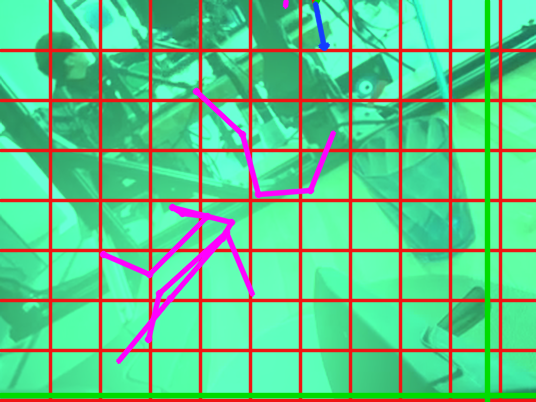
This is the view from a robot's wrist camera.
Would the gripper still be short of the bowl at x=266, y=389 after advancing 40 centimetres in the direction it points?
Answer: No.
